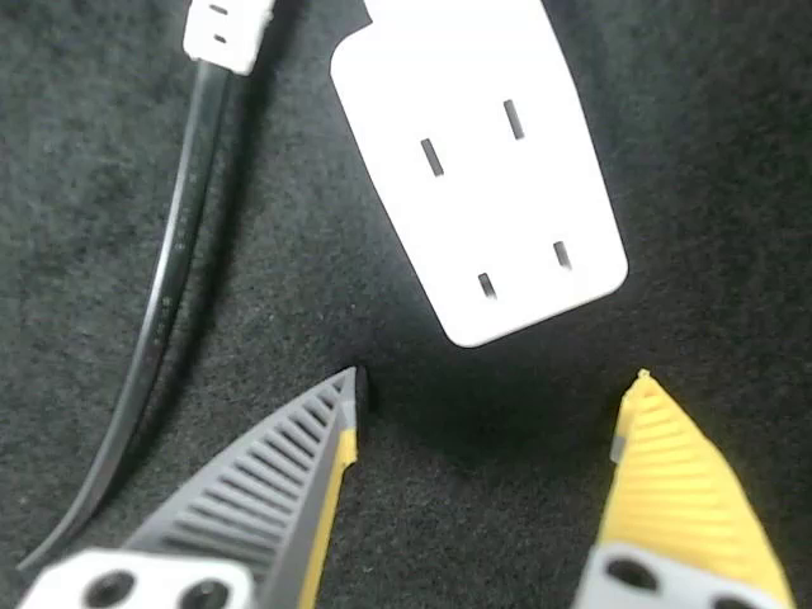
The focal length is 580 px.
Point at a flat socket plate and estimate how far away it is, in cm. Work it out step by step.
Pixel: (489, 190)
Endpoints: (377, 191), (582, 109)
Apparent span = √((582 - 377)² + (191 - 109)²) = 221 px
Actual span ≈ 3.0 cm
Depth = focal length · actual span / apparent span = 580 · 3.0 / 221 = 7.9 cm
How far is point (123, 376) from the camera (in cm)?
11.6
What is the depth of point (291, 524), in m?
0.084
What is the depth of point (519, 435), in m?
0.122
